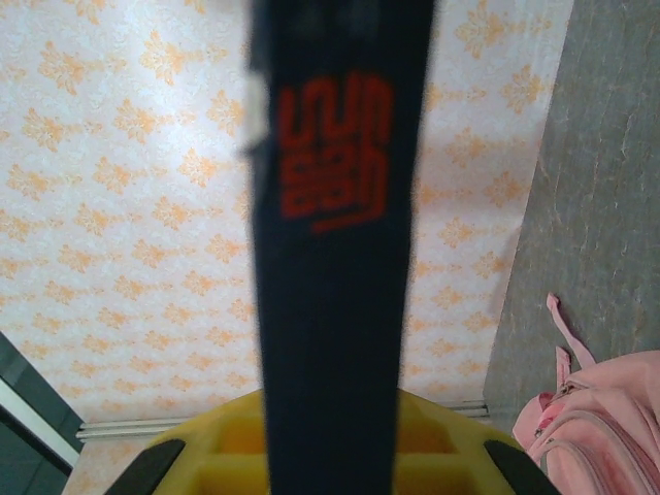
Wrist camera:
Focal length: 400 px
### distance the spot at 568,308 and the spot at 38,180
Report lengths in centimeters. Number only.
73.2

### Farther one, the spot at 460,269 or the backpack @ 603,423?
spot at 460,269

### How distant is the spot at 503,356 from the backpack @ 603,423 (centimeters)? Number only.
42.8

